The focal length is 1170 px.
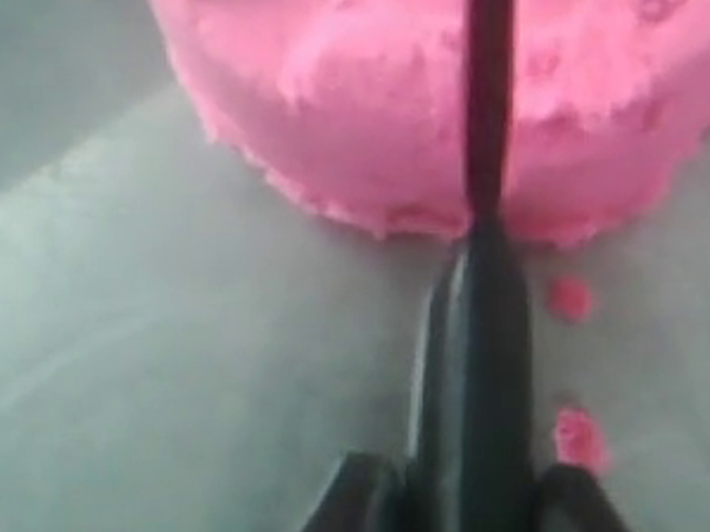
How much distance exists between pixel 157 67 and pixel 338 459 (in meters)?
0.051

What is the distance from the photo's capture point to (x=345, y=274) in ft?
0.447

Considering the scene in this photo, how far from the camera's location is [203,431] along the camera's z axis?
5.29 inches

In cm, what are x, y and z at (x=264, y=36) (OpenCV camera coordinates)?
(-0.8, -2.1, 11.0)

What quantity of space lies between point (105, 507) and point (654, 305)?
2.59 inches

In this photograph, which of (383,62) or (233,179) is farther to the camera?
(233,179)

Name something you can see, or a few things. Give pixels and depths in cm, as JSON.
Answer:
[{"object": "black knife", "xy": [478, 352], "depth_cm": 11.7}]

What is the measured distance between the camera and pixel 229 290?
0.450ft

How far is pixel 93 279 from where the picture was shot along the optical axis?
0.139m

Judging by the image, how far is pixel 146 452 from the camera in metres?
0.135

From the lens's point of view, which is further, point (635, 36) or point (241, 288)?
point (241, 288)

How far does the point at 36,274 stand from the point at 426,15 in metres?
0.058

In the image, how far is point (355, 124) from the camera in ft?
0.367

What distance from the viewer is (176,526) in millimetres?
133

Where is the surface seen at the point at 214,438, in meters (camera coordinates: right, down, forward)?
(-0.016, 0.019, 0.134)

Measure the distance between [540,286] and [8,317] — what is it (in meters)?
0.061

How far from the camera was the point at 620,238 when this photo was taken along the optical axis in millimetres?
134
